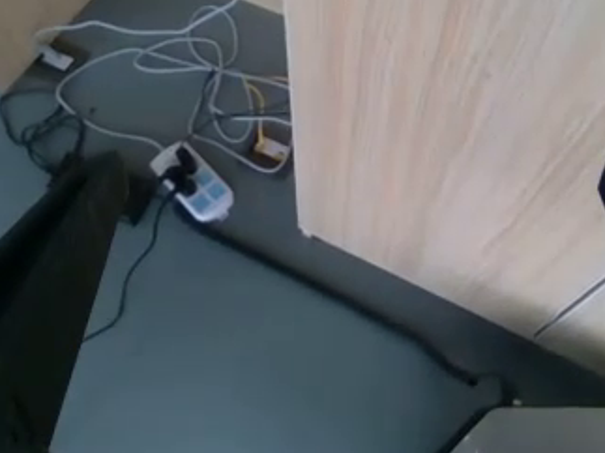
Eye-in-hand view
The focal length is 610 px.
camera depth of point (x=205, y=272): 1.062 m.
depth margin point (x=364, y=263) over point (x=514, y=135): 0.464 m.
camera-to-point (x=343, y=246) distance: 1.007 m.
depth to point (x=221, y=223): 1.093 m.
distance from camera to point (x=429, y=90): 0.597 m.
